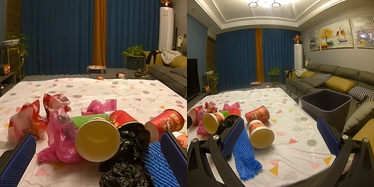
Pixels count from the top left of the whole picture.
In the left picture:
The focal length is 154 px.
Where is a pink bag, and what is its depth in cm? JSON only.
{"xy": [59, 140], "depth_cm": 24.7}
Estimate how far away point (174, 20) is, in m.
3.12
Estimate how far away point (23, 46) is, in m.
2.23
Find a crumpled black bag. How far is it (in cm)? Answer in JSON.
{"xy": [126, 180], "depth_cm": 17.3}
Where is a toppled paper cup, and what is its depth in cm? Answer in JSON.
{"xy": [97, 141], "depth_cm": 23.4}
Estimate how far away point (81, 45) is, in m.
3.27
